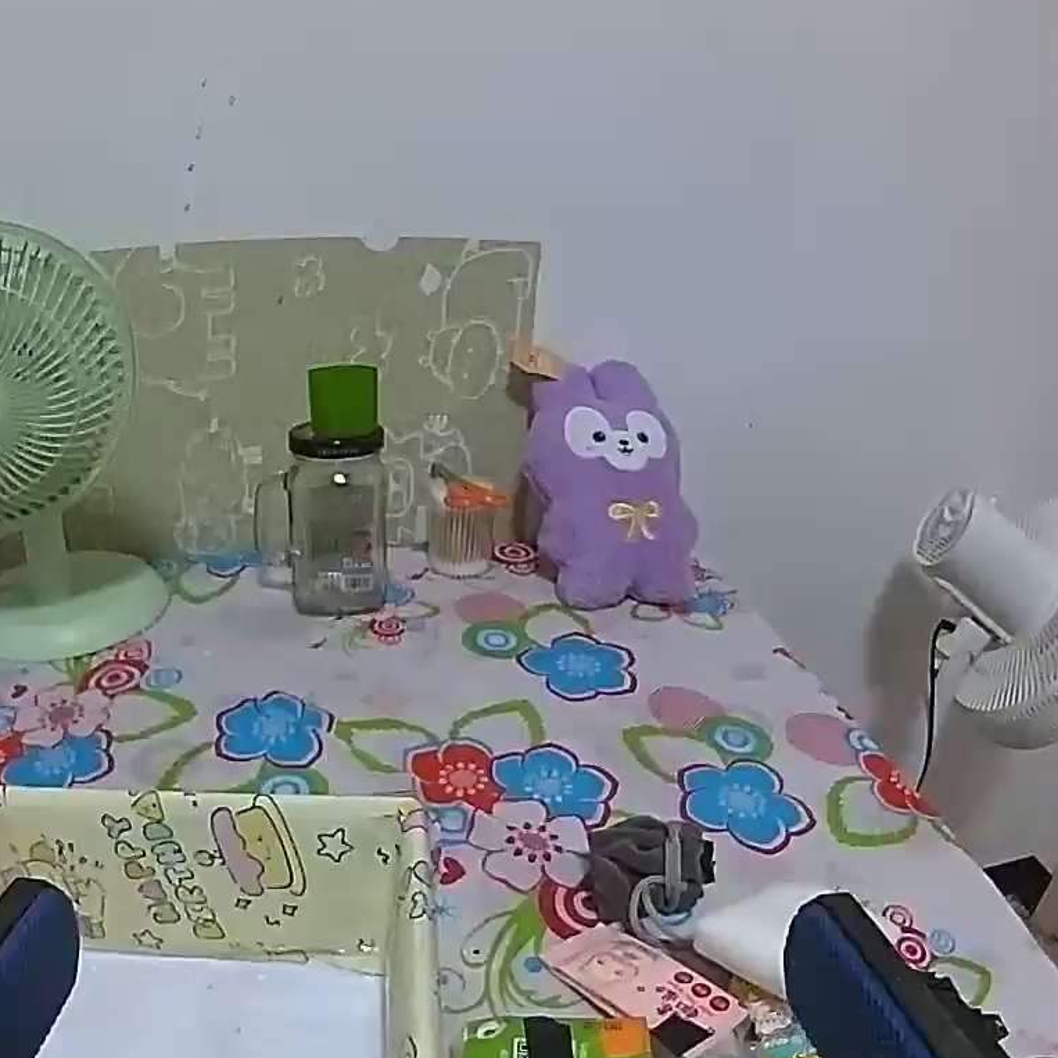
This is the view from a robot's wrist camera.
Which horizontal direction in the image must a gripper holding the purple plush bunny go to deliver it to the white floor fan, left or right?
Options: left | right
right

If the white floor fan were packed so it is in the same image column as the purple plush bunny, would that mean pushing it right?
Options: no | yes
no

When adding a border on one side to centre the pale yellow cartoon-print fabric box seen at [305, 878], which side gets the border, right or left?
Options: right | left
left

